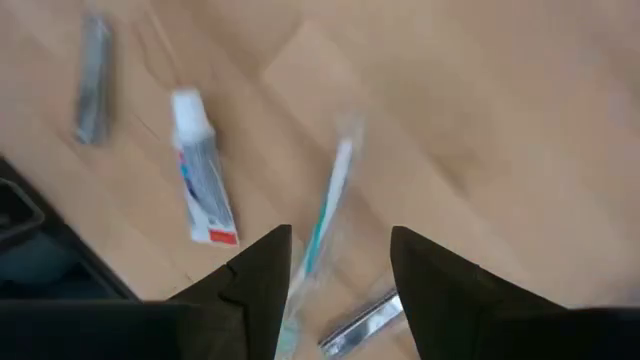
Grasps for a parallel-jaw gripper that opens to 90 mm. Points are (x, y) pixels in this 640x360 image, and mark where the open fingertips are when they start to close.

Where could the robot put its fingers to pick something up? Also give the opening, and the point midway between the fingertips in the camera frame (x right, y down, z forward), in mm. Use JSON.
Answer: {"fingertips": [[166, 156], [245, 182]], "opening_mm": 58, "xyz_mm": [-72, -8, 208]}

